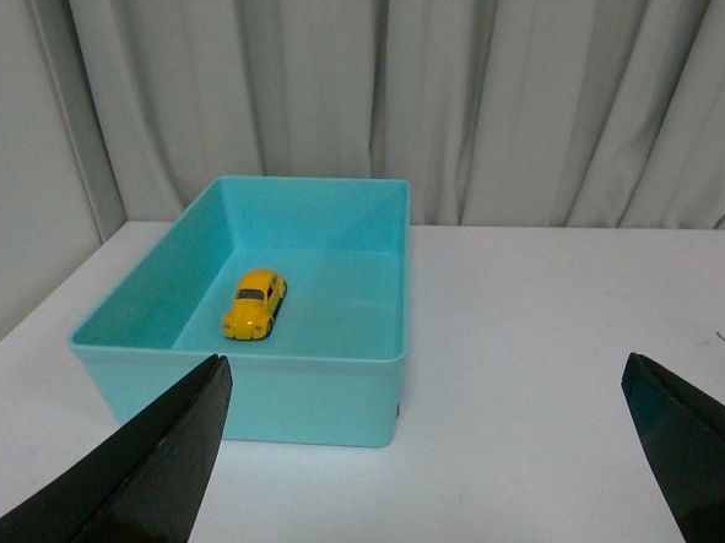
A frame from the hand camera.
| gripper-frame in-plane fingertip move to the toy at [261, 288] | left: 4.8 in, down: 8.0 in |
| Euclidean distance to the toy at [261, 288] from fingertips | 15.9 in |
